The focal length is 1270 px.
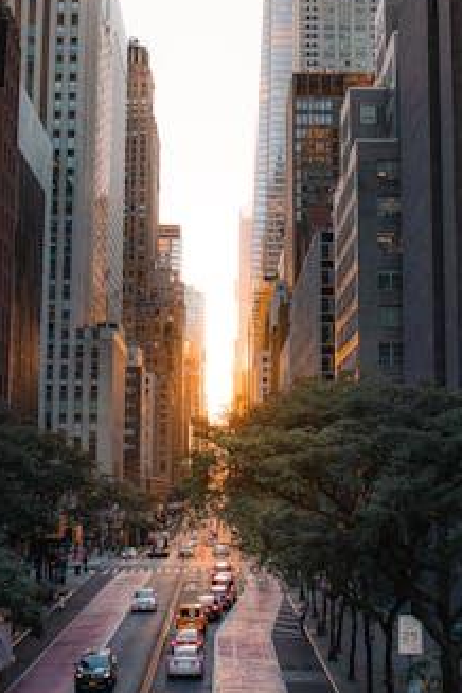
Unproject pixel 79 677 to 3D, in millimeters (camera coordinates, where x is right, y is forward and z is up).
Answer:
(-5993, 51513, -12965)

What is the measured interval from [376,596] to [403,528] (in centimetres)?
1087

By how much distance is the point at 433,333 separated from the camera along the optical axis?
7477 centimetres

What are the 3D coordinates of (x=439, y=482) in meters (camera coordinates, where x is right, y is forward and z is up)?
(4.76, 29.46, -3.06)

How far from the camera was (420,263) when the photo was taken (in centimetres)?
7928

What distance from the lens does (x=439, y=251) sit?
74.5 metres

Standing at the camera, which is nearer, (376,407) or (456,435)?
(456,435)

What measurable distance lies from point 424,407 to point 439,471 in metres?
5.16

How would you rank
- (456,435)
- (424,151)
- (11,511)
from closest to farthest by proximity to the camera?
(456,435), (11,511), (424,151)

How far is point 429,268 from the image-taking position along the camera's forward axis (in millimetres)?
75125

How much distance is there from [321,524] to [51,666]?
29.9 metres

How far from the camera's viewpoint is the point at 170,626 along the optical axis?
76.0m

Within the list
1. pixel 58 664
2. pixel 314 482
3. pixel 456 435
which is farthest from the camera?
pixel 58 664

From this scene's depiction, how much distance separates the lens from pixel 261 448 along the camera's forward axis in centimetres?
3514

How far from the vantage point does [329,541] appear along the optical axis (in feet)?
104

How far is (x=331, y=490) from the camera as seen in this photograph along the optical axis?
3463cm

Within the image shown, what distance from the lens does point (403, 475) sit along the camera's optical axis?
28525mm

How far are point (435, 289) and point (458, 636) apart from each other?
4692 centimetres

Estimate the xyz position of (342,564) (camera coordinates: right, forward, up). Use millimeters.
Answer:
(2802, 32755, -5464)

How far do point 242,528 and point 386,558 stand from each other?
350 inches

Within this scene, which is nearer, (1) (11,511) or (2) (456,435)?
(2) (456,435)

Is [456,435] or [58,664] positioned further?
[58,664]

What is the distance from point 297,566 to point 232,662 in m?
28.9
